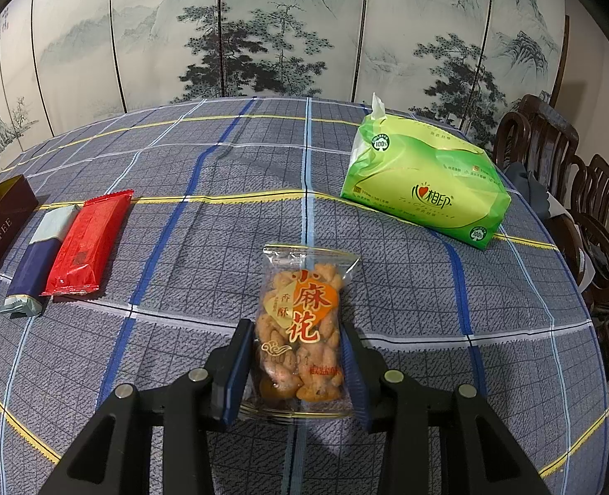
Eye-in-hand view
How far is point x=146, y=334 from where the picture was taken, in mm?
114

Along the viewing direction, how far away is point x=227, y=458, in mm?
78

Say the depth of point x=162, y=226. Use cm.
17.1

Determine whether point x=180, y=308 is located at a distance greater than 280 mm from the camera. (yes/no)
No

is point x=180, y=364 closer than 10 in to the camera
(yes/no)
Yes

